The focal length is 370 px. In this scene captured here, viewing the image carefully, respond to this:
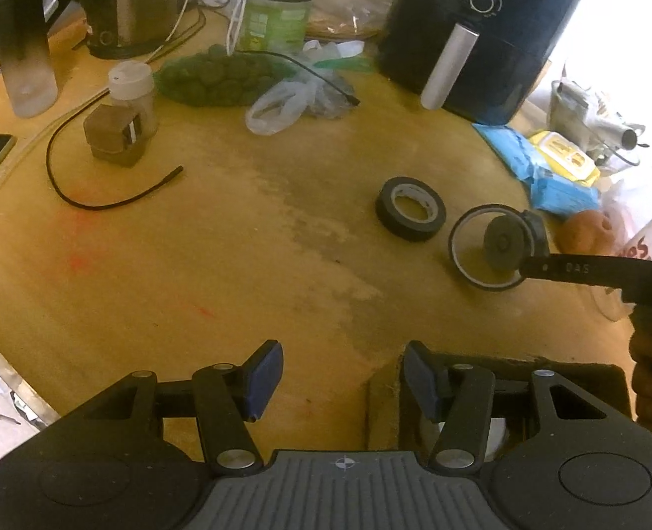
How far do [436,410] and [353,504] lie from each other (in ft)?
0.158

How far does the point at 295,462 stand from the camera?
61mm

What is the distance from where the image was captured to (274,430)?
244mm

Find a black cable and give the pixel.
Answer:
(96, 207)

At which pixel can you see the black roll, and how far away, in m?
(410,207), 0.385 m

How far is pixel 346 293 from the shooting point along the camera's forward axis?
316 millimetres

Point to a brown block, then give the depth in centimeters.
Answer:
[116, 139], 29.8 centimeters

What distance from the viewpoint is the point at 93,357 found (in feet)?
0.777

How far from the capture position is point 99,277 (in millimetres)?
269

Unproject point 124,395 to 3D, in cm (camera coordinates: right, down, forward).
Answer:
(-5.3, 3.4, 8.3)

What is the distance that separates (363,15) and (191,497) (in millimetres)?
710

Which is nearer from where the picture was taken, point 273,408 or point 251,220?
point 273,408

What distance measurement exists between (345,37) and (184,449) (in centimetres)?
63.8

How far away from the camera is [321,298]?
1.013 ft

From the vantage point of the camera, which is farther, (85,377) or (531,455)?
(85,377)

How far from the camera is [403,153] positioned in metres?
0.434

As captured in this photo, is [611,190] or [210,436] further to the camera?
[611,190]

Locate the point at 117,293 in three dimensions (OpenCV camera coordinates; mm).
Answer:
(-171, 23, 268)

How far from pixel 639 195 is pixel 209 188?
1.818 feet

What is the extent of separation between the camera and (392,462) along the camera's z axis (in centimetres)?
6.0
